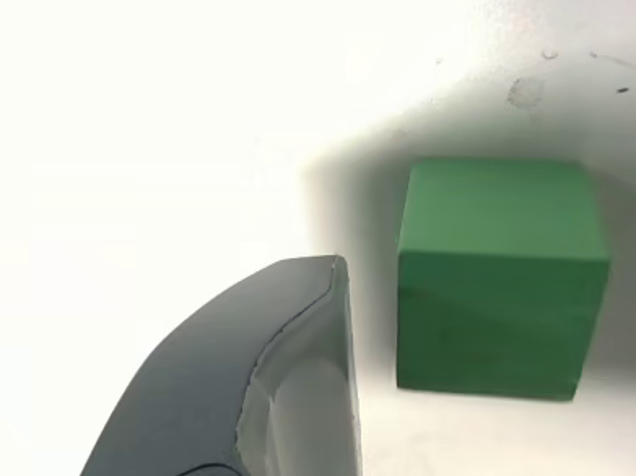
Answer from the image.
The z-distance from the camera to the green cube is 12 cm.
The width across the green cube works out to 4 cm.
